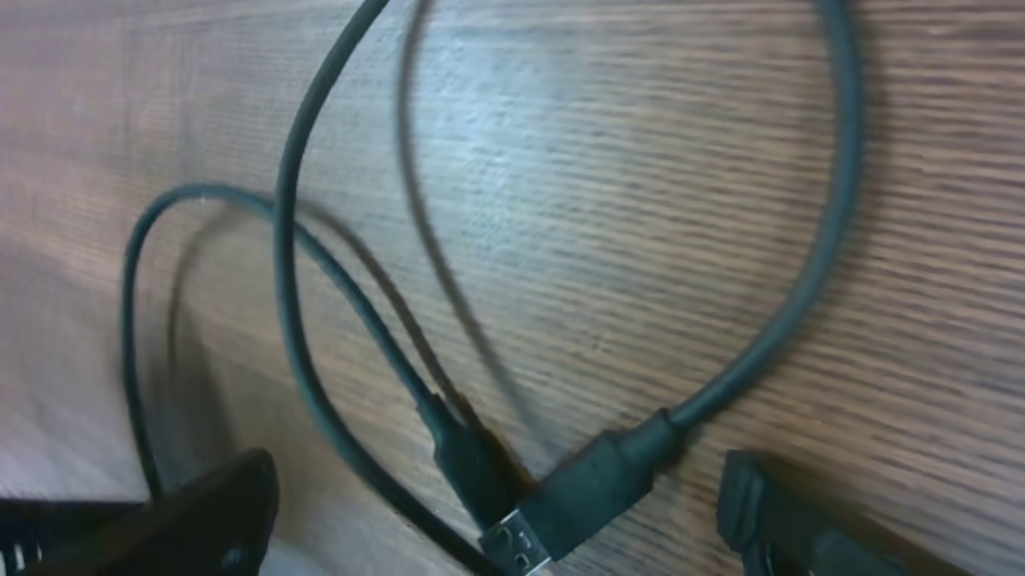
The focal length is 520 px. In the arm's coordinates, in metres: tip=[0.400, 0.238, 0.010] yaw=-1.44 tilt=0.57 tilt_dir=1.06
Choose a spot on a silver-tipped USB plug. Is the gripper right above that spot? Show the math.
Silver-tipped USB plug: pixel (570, 500)
Going straight down, the gripper lands at: (555, 433)
Error right in the image ~ 0.007 m
Error up in the image ~ -0.011 m
Image right, in the arm's axes = (cos(yaw), sin(yaw)) = (cos(-1.44), sin(-1.44)) = (0.130, -0.991)
Image up, in the arm's axes = (-sin(yaw), cos(yaw)) = (0.991, 0.130)
Move = error right * image right + error up * image up = 0.007 * (0.130, -0.991) + (-0.011) * (0.991, 0.130) = (-0.010, -0.008) m
New position = tip + move = (0.400, 0.238) + (-0.010, -0.008) = (0.390, 0.230) m
Distance to move = sqrt((-0.010)**2 + (-0.008)**2) = 0.013 m
Lined up (within 0.02 m)? 0.013 < 0.02, so yes
